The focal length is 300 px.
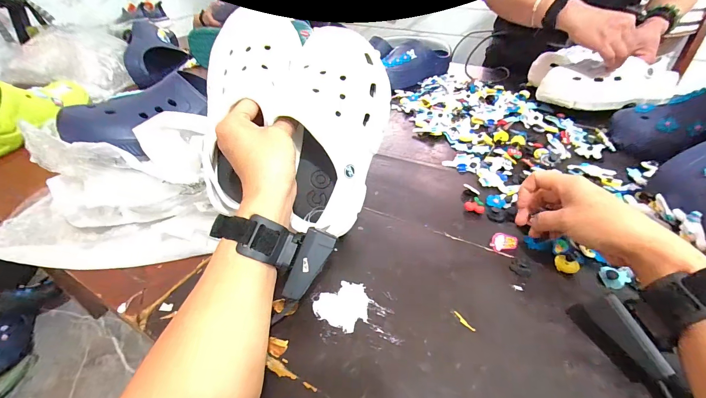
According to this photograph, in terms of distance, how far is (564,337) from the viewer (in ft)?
0.970

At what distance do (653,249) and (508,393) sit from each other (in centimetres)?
17.2

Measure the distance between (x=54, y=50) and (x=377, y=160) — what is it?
2.872 ft

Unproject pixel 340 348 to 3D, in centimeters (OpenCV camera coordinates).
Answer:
(-1.2, 14.4, 29.3)

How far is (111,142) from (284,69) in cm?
26.4

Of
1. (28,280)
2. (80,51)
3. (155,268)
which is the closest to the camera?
(155,268)

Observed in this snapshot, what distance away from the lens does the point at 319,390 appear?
0.266 meters

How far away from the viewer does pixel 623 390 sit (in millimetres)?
261

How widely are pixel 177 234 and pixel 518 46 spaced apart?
36.14 inches

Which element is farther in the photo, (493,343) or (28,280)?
(28,280)

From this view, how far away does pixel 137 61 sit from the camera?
750 millimetres

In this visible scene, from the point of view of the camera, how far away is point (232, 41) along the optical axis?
34.8cm

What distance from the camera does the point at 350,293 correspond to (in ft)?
1.108

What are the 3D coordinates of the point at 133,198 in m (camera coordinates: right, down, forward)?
(-0.290, 0.000, 0.403)

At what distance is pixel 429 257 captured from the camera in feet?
1.215

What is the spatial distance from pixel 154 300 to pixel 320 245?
0.212 m

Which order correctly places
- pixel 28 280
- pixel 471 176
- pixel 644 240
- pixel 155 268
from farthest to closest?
1. pixel 28 280
2. pixel 471 176
3. pixel 155 268
4. pixel 644 240

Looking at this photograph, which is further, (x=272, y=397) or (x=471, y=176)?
(x=471, y=176)

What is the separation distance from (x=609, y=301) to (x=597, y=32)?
51.8 cm

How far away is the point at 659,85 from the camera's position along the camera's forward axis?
1.973 feet

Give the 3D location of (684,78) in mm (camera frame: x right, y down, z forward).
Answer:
(1267, -459, 1167)

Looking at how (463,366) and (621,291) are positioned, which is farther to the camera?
(621,291)

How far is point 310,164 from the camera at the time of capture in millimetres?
364
